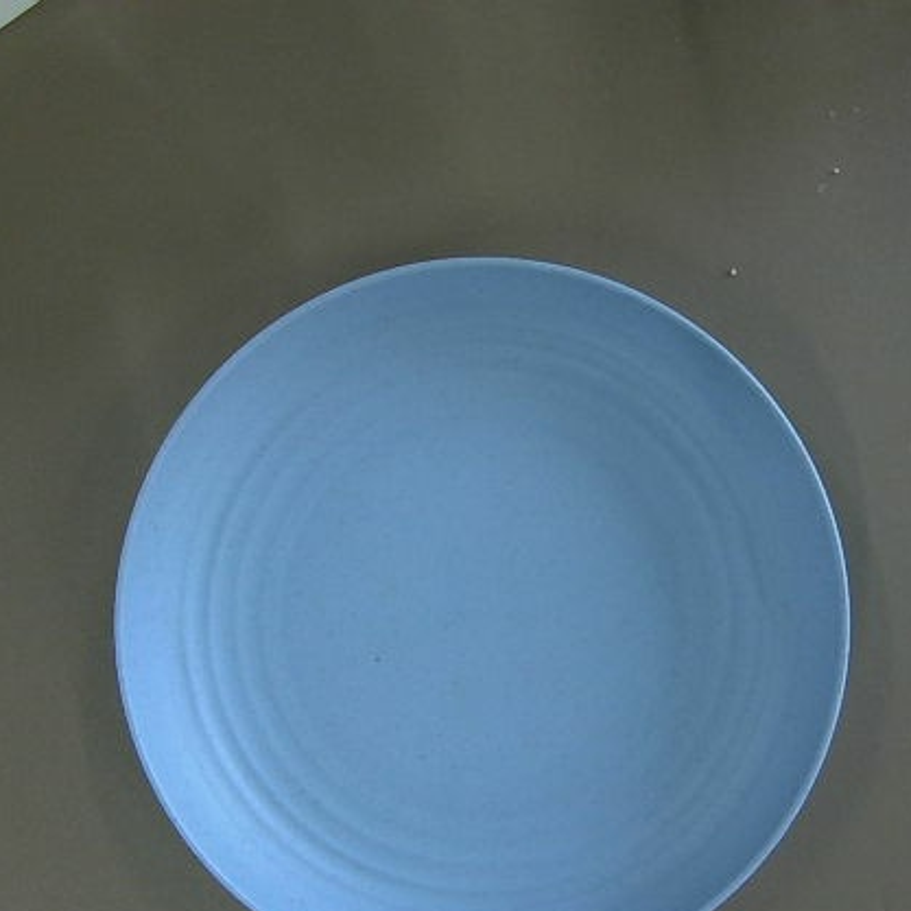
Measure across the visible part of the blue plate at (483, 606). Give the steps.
Physical size ≈ 23.1 cm
Edge pixels: (116, 623), (848, 623)
Apparent size = 848 − 116 = 732 px
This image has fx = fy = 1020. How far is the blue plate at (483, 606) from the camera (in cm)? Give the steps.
Depth = focal length × physical size ÷ apparent size = 1020 × 23.1 ÷ 732 = 32.2 cm
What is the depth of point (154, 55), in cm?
33.8
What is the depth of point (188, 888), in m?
0.337
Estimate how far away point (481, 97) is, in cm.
34.0
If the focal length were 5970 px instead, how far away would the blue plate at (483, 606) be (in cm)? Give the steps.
Depth = focal length × physical size ÷ apparent size = 5970 × 23.1 ÷ 732 = 188.4 cm
